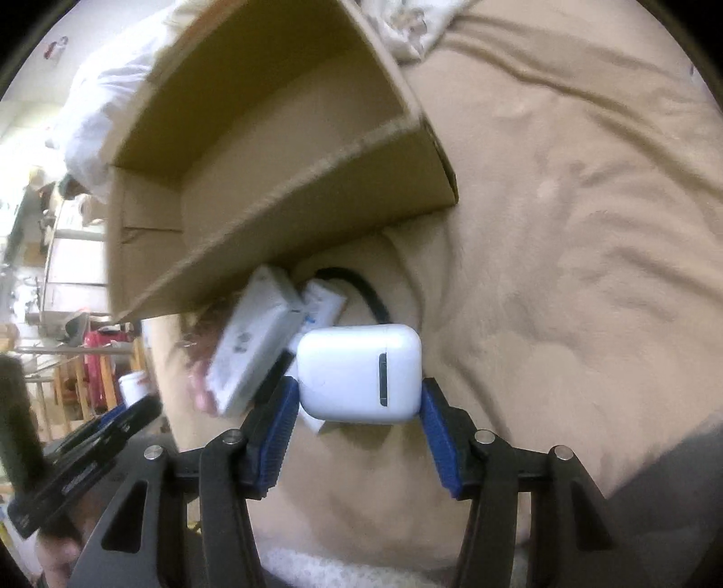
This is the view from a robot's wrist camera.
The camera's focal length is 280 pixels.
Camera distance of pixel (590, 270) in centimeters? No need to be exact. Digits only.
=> 10
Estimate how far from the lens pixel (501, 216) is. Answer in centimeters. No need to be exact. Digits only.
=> 13
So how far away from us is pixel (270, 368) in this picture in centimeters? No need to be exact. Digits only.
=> 18
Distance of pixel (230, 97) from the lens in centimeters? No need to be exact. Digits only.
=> 18
